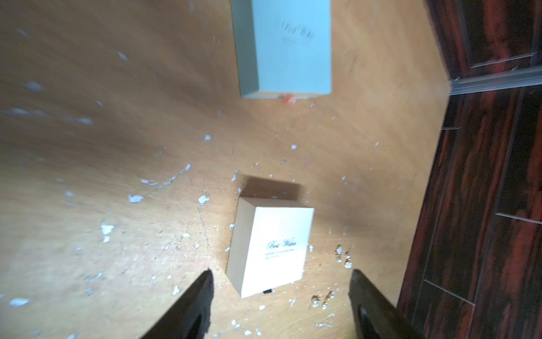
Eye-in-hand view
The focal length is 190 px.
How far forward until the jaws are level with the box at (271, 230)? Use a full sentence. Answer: The box at (271, 230) lies ahead of the gripper tips, along the gripper axis, by 8.0 cm.
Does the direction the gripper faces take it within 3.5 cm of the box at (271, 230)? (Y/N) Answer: N
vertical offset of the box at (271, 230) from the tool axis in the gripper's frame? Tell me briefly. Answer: It's 4.6 cm down.
